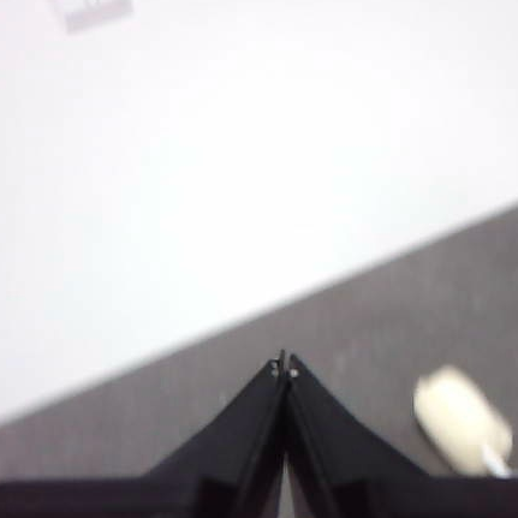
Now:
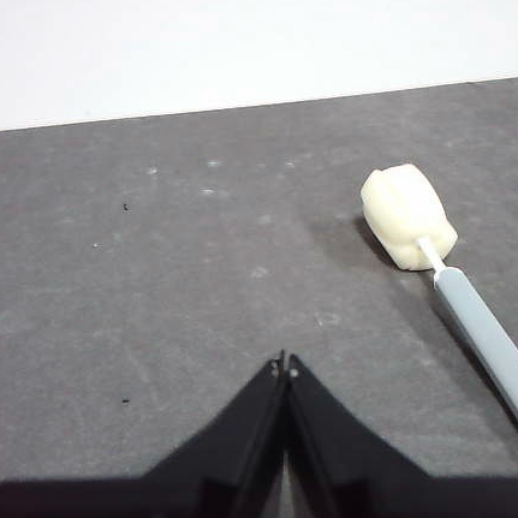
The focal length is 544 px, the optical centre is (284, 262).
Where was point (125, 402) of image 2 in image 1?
out of view
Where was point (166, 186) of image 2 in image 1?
hidden
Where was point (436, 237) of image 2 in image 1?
[495, 441]
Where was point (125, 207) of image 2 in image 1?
hidden
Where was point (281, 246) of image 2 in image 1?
hidden
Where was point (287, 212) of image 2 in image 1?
hidden
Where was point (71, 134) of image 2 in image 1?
[144, 370]
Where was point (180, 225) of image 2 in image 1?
hidden
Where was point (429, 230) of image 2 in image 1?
[485, 439]
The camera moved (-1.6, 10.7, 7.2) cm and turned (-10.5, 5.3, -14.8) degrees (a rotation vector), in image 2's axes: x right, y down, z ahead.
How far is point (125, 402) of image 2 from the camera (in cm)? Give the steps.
In image 1: out of view, so can't triangulate
Depth: about 29.1 cm
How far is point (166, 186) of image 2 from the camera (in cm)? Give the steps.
In image 1: hidden, so can't triangulate
Depth: about 53.0 cm
